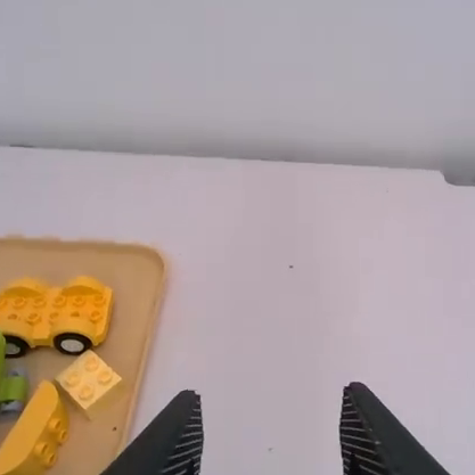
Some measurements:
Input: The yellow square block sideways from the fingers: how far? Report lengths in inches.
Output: It comes to 5.2 inches left.
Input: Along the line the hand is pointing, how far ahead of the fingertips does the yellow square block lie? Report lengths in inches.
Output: Close to 6.9 inches.
